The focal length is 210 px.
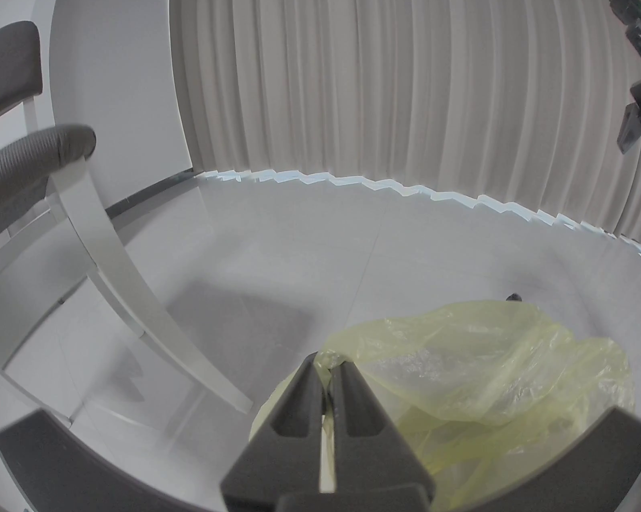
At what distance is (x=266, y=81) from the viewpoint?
1.03 m

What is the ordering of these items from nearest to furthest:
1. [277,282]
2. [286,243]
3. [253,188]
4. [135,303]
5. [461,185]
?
[135,303] < [277,282] < [286,243] < [461,185] < [253,188]

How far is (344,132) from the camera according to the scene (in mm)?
1078

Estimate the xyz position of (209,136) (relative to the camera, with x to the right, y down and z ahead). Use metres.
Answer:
(-0.918, -0.979, 1.433)

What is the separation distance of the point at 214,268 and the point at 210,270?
0.055 feet

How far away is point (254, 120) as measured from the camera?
4.056ft

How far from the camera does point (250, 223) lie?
2.921 feet

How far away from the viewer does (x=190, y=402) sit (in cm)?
31.9

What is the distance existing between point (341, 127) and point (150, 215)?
1.30 metres

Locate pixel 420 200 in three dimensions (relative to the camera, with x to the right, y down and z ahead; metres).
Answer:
(0.524, -0.285, 0.998)

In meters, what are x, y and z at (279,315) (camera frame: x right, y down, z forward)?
(-0.099, 0.145, 0.493)

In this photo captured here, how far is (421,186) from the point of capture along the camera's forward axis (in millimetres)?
1118

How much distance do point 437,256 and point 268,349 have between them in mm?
581

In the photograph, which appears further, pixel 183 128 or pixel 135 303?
pixel 183 128

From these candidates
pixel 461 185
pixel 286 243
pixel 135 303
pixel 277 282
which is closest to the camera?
pixel 135 303

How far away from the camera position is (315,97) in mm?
1038

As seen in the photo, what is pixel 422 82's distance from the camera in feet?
2.48

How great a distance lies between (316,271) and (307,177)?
0.94 meters

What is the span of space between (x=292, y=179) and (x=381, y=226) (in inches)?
32.32

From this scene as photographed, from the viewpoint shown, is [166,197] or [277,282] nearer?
[277,282]

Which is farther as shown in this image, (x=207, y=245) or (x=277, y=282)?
(x=207, y=245)

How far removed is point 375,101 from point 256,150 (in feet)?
2.88

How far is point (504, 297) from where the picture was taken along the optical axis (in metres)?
0.47
